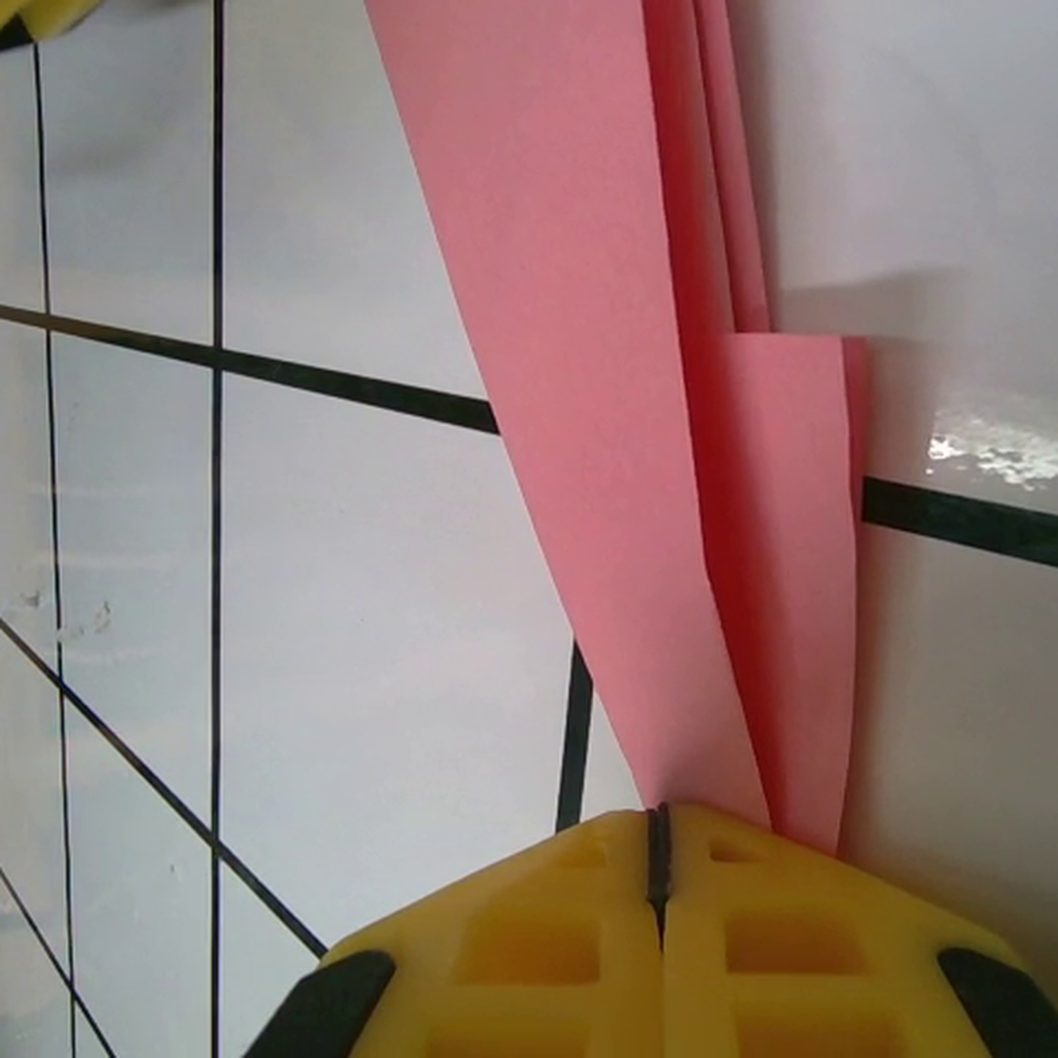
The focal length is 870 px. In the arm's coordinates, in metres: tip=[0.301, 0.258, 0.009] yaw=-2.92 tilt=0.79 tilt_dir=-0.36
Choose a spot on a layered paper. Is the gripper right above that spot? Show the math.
Layered paper: pixel (624, 397)
Going straight down, the gripper lands at: (684, 848)
Offset right in the picture ≈ -0.003 m
Offset up in the picture ≈ 0.049 m
Picture right, in the arm's axes = (cos(yaw), sin(yaw)) = (cos(-2.92), sin(-2.92)) = (-0.976, -0.220)
Picture up, in the arm's axes = (-sin(yaw), cos(yaw)) = (0.220, -0.976)
Move = offset right × picture right + offset up × picture up = -0.003 × (-0.976, -0.220) + 0.049 × (0.220, -0.976) = (0.014, -0.047) m
Goal = tip + move = (0.301, 0.258) + (0.014, -0.047) = (0.315, 0.211) m
Length of the move = √(0.014² + (-0.047)²) = 0.049 m
Lined up (within 0.02 m)? 0.049 ≥ 0.02, so no
